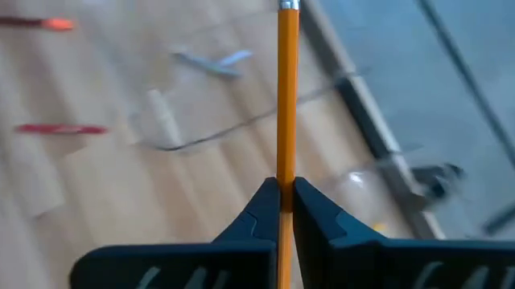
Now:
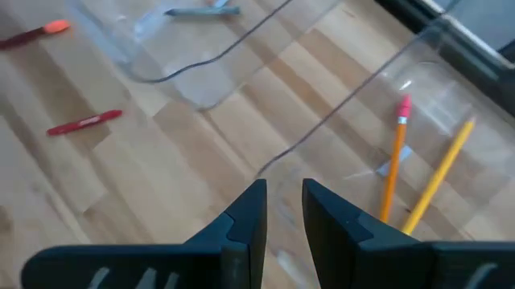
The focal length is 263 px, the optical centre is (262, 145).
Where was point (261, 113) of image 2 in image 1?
[230, 171]
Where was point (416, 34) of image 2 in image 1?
[363, 144]
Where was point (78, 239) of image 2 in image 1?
[20, 242]
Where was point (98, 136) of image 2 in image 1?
[73, 146]
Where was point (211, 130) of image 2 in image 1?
[182, 172]
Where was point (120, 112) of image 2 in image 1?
[103, 130]
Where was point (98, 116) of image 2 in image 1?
[80, 126]
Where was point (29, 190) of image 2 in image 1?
out of view
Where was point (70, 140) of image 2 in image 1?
[41, 142]
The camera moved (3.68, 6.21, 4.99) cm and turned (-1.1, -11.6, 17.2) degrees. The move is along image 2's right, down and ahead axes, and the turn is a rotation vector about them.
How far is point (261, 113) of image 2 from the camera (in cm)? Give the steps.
Match in image 1: (230, 171)
Lens distortion: small
With the camera's turn undone = (230, 171) rotated by (1.1, 11.6, -17.2) degrees = (291, 166)
Parallax in y = 166 − 113 = 53 px
Pixels from centre = 166 − 145 = 21 px
Depth = (focal length × move down − pixels from centre × move ahead) / parallax = (263 × 6.21 − 21 × 4.99) / 53 = (1633.23 − 104.79) / 53 = 1528.44 / 53 = 28.8 cm
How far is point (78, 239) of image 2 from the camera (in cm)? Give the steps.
Match in image 1: (20, 242)
Lens distortion: small
With the camera's turn undone = (20, 242) rotated by (1.1, 11.6, -17.2) degrees = (136, 275)
Parallax in x = 136 − 78 = 58 px
Pixels from centre = 136 − 262 = -126 px
Depth = (focal length × move right − pixels from centre × move ahead) / parallax = (263 × 3.68 − (-126) × 4.99) / 58 = (967.84 − (-628.74)) / 58 = 1596.58 / 58 = 27.5 cm
